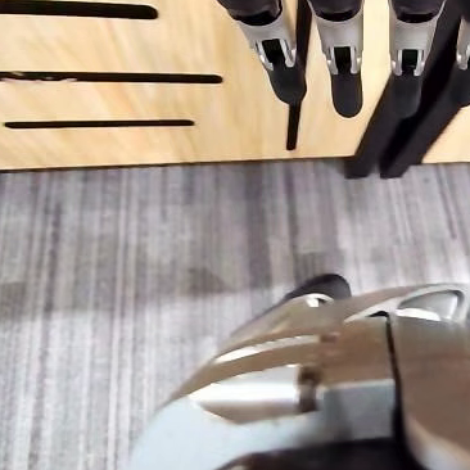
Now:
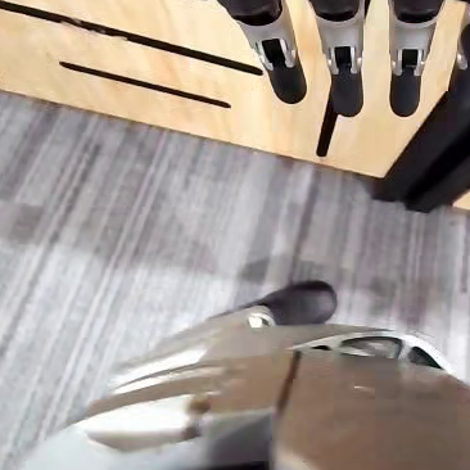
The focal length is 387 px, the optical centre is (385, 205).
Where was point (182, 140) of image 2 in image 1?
[144, 173]
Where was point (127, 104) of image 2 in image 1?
[82, 150]
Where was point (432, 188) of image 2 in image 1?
[399, 152]
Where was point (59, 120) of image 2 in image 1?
[7, 187]
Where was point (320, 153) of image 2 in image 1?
[289, 147]
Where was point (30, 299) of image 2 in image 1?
[45, 374]
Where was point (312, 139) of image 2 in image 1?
[281, 136]
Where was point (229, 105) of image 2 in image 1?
[192, 123]
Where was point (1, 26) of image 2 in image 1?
out of view
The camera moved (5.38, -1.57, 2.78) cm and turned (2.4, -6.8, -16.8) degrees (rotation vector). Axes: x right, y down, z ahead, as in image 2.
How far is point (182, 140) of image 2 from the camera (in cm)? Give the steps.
In image 1: (144, 173)
Lens distortion: small
Without the rotation = (144, 173) rotated by (-2.4, 6.8, 16.8) degrees = (220, 133)
Shift in x = 220 - 182 = 38 px
Pixels from centre = 220 - 385 = -165 px
Depth = (focal length * move right - pixels from centre * move ahead) / shift = (387 * 5.38 - (-165) * 2.78) / 38 = (2082.06 - (-458.7)) / 38 = 2540.76 / 38 = 66.9 cm
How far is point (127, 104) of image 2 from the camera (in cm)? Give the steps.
In image 1: (82, 150)
Lens distortion: small
Without the rotation = (82, 150) rotated by (-2.4, 6.8, 16.8) degrees = (175, 98)
Shift in x = 175 - 127 = 48 px
Pixels from centre = 175 - 385 = -210 px
Depth = (focal length * move right - pixels from centre * move ahead) / shift = (387 * 5.38 - (-210) * 2.78) / 48 = (2082.06 - (-583.8)) / 48 = 2665.86 / 48 = 55.5 cm
